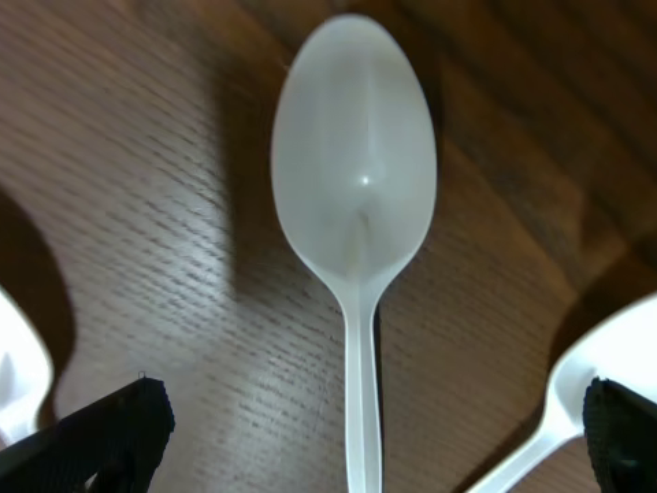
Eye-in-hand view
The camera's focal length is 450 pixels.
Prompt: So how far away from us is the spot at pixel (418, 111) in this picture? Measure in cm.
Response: Somewhere near 10 centimetres.

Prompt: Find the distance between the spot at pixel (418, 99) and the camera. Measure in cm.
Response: About 10 centimetres from the camera.

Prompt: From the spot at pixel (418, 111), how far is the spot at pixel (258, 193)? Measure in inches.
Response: I get 2 inches.

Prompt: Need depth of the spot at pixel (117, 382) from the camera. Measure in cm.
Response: Maybe 14 centimetres.

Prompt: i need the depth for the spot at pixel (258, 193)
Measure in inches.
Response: The camera is 5 inches from the spot at pixel (258, 193).

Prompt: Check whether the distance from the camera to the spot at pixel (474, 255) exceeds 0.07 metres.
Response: yes

